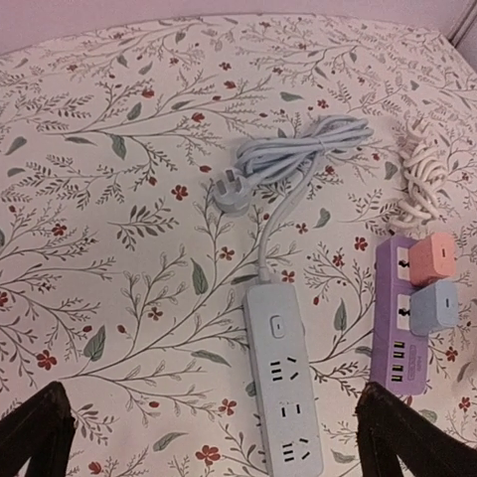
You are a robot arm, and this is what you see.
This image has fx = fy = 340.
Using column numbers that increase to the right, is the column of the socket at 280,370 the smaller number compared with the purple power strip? yes
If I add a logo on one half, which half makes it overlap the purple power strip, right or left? right
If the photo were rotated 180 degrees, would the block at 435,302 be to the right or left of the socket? left
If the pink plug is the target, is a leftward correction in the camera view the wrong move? yes
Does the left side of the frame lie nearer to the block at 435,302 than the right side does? no
